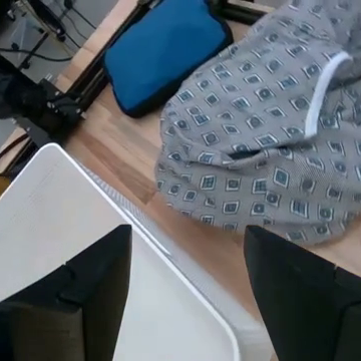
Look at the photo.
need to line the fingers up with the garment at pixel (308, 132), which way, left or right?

right

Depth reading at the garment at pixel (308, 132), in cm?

34.4 cm

